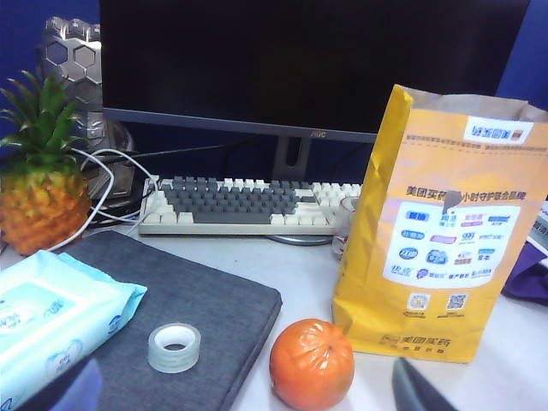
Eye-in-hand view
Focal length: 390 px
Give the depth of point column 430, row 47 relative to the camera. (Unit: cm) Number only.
58.7
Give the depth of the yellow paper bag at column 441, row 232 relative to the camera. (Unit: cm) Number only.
34.5
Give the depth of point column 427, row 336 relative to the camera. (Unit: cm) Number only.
41.1
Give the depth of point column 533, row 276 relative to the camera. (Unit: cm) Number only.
56.7
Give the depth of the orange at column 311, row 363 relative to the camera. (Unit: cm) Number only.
32.8
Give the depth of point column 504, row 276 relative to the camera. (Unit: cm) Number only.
38.3
